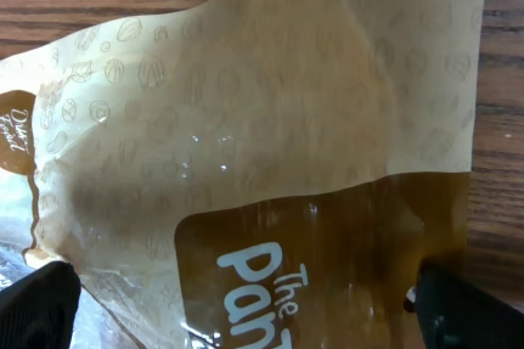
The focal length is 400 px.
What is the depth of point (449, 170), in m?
0.086
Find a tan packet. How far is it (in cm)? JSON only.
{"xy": [254, 118], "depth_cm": 8.8}
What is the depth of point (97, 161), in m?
0.096
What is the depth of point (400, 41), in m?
0.080
